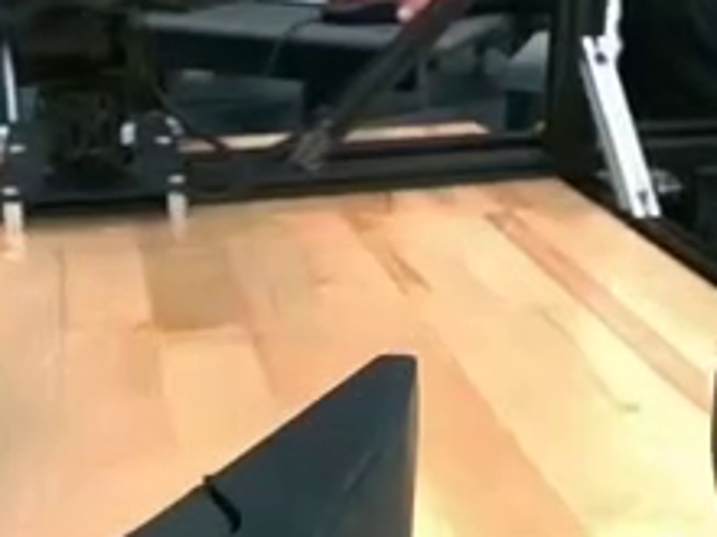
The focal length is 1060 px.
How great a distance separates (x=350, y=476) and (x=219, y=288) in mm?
574

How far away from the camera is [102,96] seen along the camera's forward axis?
74.0cm

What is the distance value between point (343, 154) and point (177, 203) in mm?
152

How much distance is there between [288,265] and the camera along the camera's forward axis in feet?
2.228

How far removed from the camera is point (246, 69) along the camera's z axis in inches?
45.85

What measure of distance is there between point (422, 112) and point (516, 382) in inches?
17.55

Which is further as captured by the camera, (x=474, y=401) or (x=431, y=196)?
(x=431, y=196)

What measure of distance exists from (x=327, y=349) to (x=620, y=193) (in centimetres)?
31.7

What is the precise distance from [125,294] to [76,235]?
0.108 meters

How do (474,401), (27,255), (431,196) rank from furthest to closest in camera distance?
(431,196)
(27,255)
(474,401)

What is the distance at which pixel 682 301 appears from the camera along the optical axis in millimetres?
630

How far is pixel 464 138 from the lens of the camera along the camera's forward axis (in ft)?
2.904

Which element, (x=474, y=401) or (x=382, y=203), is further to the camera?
(x=382, y=203)

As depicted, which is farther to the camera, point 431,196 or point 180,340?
point 431,196

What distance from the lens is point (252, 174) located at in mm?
801

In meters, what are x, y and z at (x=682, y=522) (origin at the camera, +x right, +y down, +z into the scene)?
(0.132, 0.103, 0.422)

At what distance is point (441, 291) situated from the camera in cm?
64.6

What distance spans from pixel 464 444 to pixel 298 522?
0.418m

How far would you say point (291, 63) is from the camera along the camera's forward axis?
1.138 m

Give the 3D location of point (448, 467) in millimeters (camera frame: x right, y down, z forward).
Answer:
(40, 86, 463)

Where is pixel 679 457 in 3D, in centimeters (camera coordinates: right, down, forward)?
(14.4, 8.5, 46.6)

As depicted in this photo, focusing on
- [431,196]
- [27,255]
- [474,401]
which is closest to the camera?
[474,401]

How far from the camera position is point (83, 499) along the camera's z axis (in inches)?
17.45
